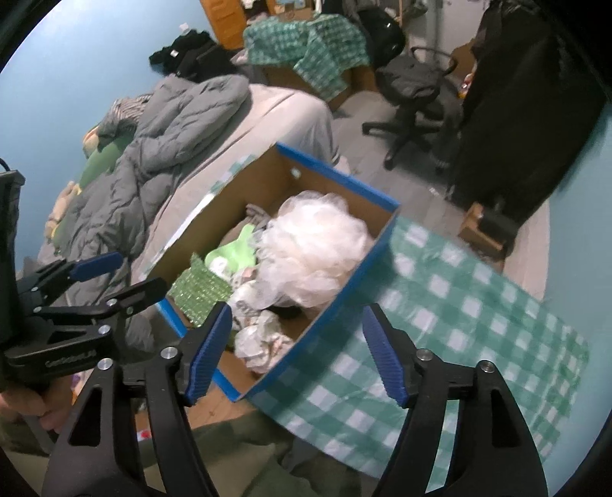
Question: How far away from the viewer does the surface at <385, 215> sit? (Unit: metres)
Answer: 0.302

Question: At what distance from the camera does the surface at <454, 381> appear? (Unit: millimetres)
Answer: 65

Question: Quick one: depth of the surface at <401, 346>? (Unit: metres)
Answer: 0.085

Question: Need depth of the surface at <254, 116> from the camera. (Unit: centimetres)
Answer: 100.3

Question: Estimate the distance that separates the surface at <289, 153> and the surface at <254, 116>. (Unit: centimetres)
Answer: 82.9

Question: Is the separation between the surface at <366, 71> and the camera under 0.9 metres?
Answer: No.

